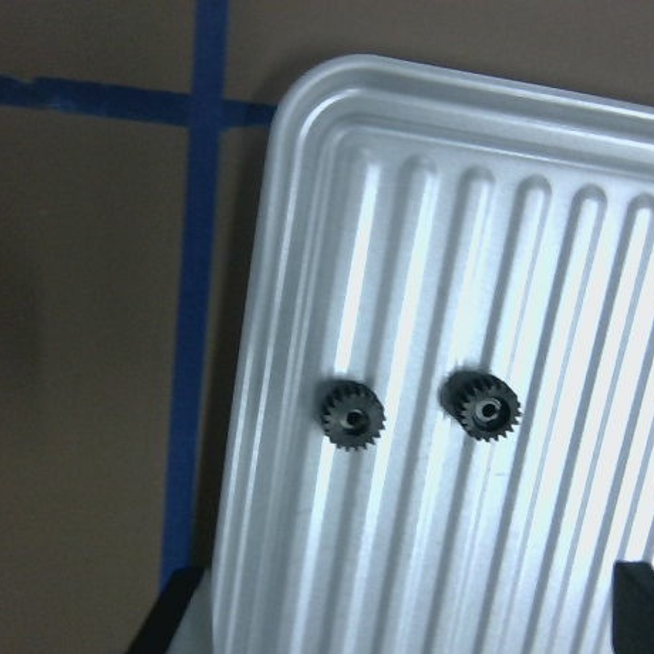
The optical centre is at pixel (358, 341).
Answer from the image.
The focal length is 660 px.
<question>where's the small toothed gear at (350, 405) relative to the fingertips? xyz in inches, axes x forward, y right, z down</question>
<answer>[2.3, -0.6, -1.4]</answer>
